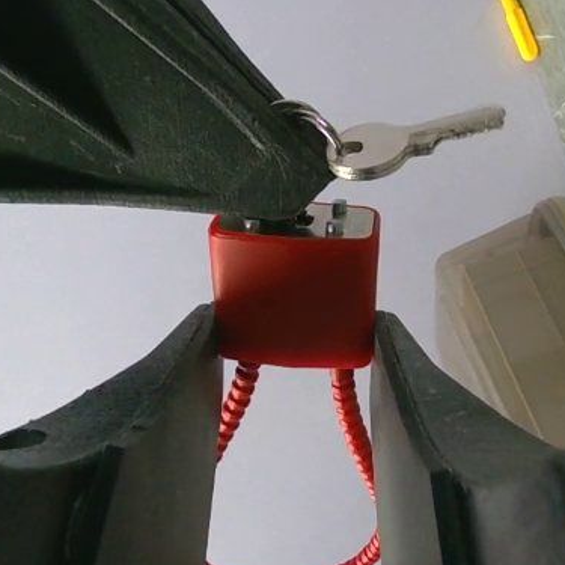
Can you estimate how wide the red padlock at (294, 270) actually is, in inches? It's about 1.3 in across.
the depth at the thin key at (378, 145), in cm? 11.8 cm, roughly.
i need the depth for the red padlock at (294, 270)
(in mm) I'd say 129 mm.
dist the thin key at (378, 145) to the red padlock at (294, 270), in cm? Looks like 3.0 cm.
